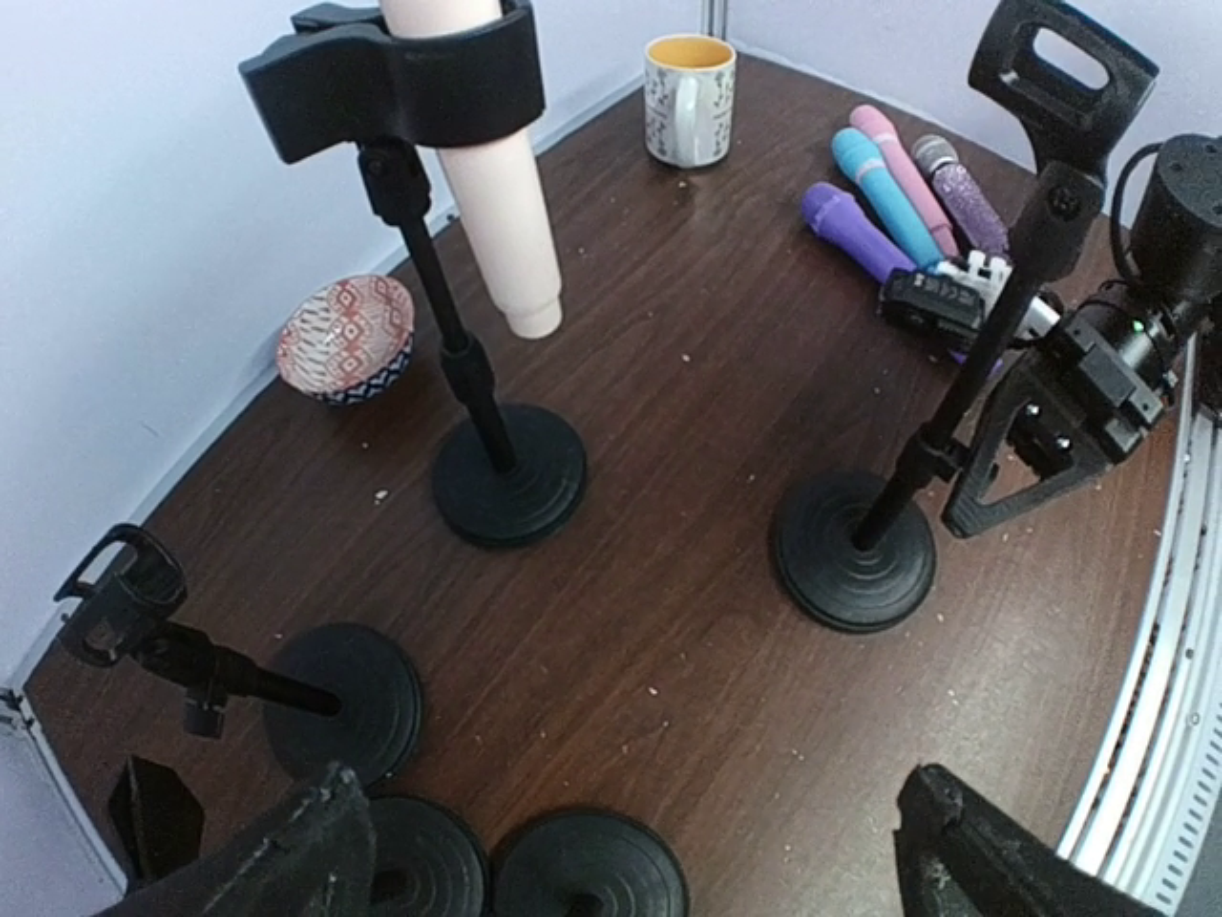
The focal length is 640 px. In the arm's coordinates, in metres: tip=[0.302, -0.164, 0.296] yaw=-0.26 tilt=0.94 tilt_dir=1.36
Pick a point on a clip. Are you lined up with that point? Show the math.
Clip: at (392, 77)
Where the gripper would land if it went straight down: (661, 812)
Offset right in the picture: about -0.072 m
Offset up in the picture: about 0.183 m
Picture right, in the arm's axes = (cos(yaw), sin(yaw)) = (cos(-0.26), sin(-0.26)) = (0.966, -0.257)
Picture up, in the arm's axes = (-sin(yaw), cos(yaw)) = (0.257, 0.966)
Move = offset right * picture right + offset up * picture up = -0.072 * (0.966, -0.257) + 0.183 * (0.257, 0.966) = (-0.023, 0.195) m
Target = tip + move = (0.302, -0.164) + (-0.023, 0.195) = (0.279, 0.031) m
Distance to move = sqrt((-0.023)^2 + 0.195^2) = 0.196 m
Lined up (within 0.02 m)? 0.196 >= 0.02, so no
